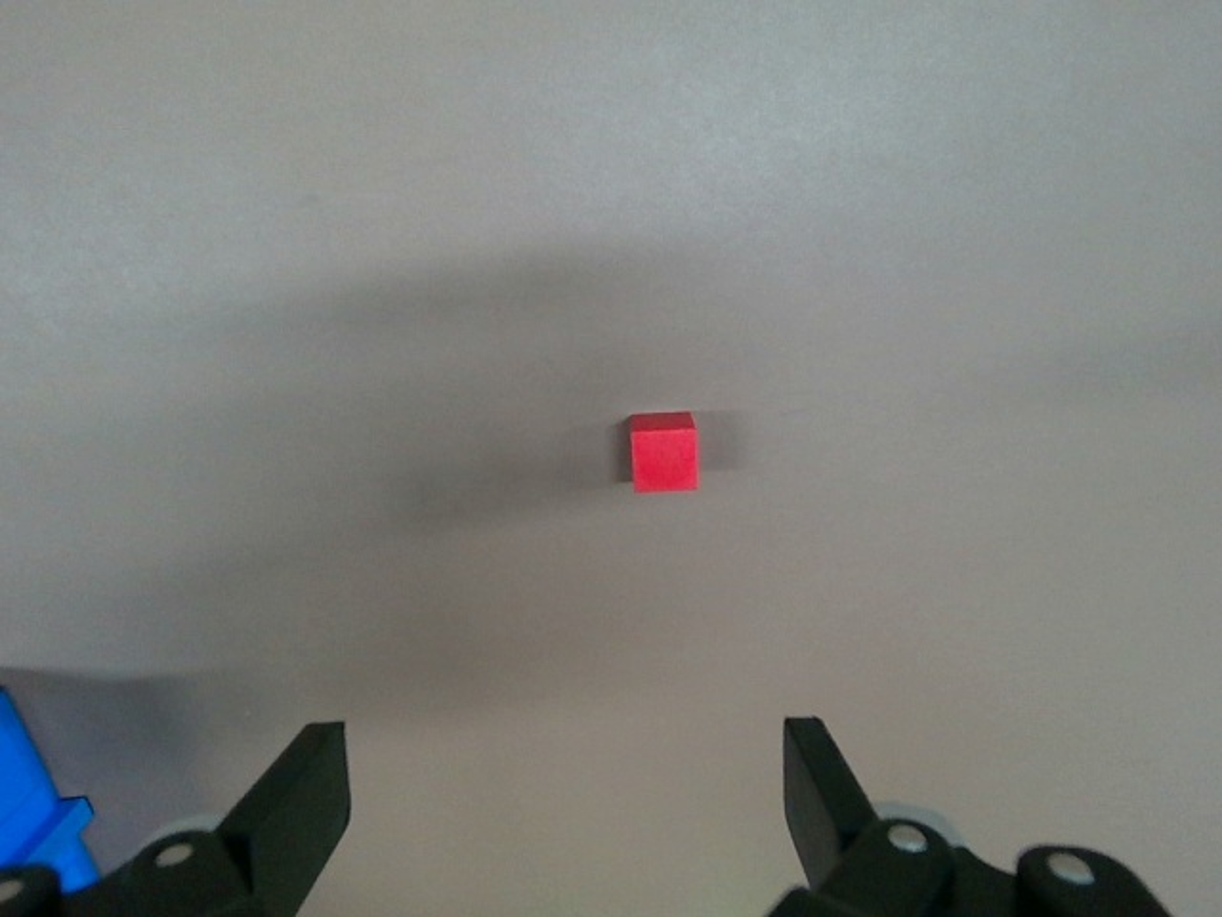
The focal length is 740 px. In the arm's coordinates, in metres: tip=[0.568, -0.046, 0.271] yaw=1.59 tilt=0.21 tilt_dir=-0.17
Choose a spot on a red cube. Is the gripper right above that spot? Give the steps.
Red cube: at (663, 438)
Spot straight below the gripper: (610, 409)
Offset right in the image ≈ 0.030 m
Offset up in the image ≈ -0.009 m
Image right, in the arm's axes = (cos(yaw), sin(yaw)) = (cos(1.59), sin(1.59)) = (-0.019, 1.000)
Image up, in the arm's axes = (-sin(yaw), cos(yaw)) = (-1.000, -0.019)
Move = offset right × image right + offset up × image up = 0.030 × (-0.019, 1.000) + (-0.009) × (-1.000, -0.019) = (0.008, 0.030) m
New position = tip + move = (0.568, -0.046) + (0.008, 0.030) = (0.576, -0.016) m
Length of the move = √(0.008² + 0.030²) = 0.031 m
Lined up (within 0.02 m)? 0.031 ≥ 0.02, so no
